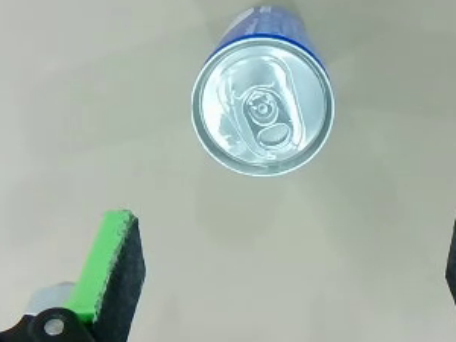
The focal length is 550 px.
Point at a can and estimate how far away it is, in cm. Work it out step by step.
Position in the image: (262, 88)
Endpoints: (195, 127), (322, 64)
Span in the image = √((322 - 195)² + (127 - 64)²) = 142 px
Real span ≈ 5.2 cm
Depth = focal length · real span / span in the image = 550 · 5.2 / 142 = 20.1 cm
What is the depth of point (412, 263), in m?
0.375
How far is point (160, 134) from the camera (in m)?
0.342
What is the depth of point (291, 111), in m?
0.203
